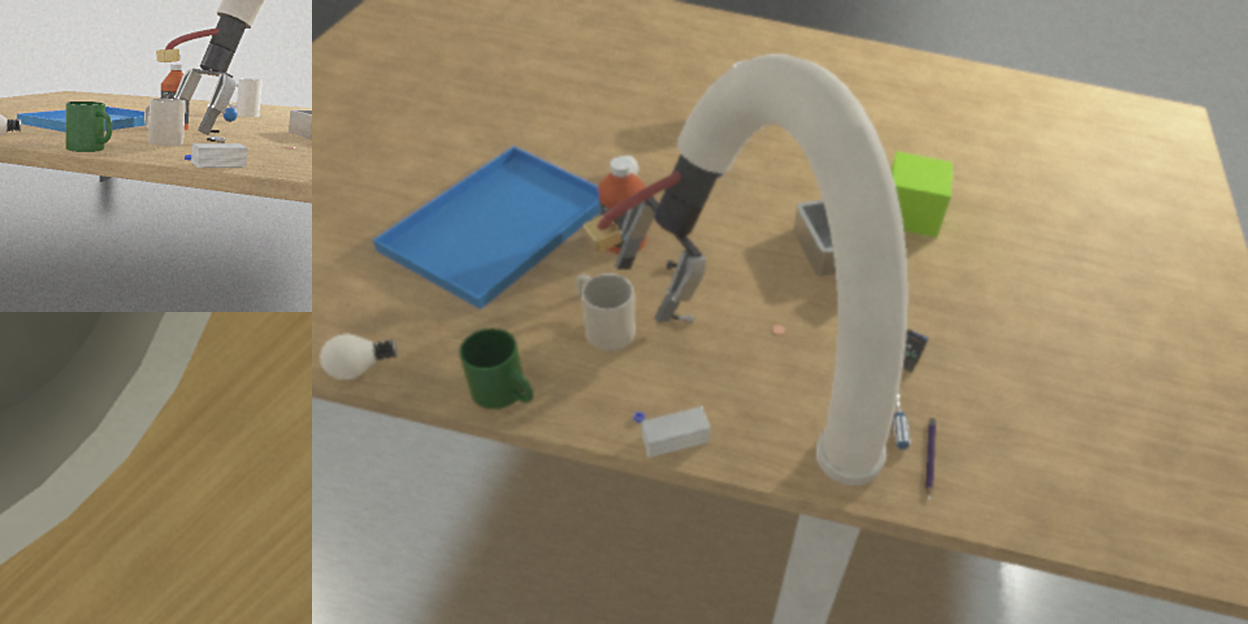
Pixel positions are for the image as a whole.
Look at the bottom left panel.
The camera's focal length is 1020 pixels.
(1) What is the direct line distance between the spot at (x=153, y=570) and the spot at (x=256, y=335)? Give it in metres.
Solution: 0.04 metres
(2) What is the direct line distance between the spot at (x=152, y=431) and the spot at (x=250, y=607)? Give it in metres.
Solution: 0.03 metres
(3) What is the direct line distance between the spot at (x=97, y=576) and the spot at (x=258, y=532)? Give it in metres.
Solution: 0.03 metres
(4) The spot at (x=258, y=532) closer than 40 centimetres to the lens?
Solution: yes
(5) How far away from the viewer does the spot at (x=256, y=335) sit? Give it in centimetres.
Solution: 16 centimetres
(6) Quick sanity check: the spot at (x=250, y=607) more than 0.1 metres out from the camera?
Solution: yes
